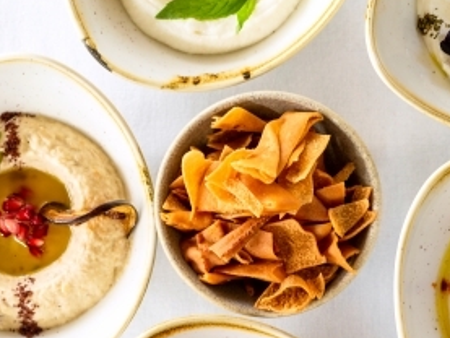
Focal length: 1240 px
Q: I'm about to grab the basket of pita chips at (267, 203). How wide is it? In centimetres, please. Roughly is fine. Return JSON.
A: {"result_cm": 12}
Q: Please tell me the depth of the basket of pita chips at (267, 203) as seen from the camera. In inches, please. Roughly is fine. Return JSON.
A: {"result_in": 26}
